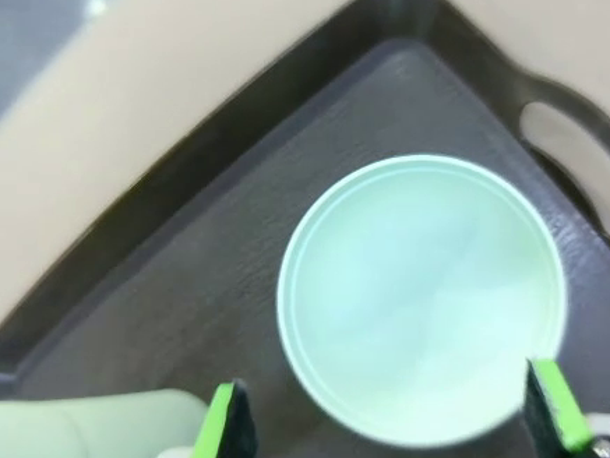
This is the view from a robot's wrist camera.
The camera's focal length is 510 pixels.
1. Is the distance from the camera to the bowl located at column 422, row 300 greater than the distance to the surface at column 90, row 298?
no
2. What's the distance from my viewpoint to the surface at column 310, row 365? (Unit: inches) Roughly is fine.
8 in
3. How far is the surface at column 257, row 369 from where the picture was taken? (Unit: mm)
263 mm
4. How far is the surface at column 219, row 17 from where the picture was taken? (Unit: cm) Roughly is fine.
30 cm
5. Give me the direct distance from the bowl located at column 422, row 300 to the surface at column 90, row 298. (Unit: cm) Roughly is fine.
20 cm
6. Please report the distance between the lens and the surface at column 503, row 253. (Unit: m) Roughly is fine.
0.20 m
